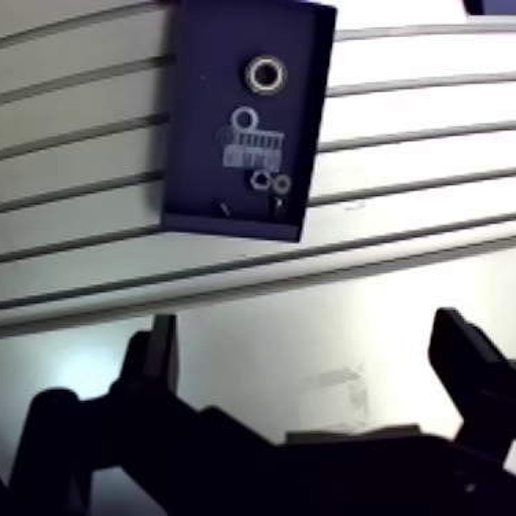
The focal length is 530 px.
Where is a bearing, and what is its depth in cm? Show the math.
Pixel: (262, 72)
Edges: (244, 74), (286, 74)
Apparent size = 286 − 244 = 42 px
Real size ≈ 3.5 cm
Distance = focal length × real size / apparent size = 530 × 3.5 / 42 = 44.2 cm
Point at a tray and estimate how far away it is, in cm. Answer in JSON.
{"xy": [202, 129], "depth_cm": 44.5}
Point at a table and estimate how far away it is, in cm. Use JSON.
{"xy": [33, 192], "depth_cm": 46.5}
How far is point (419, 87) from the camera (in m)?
0.44
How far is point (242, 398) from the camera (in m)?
0.56
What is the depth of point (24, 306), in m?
0.51
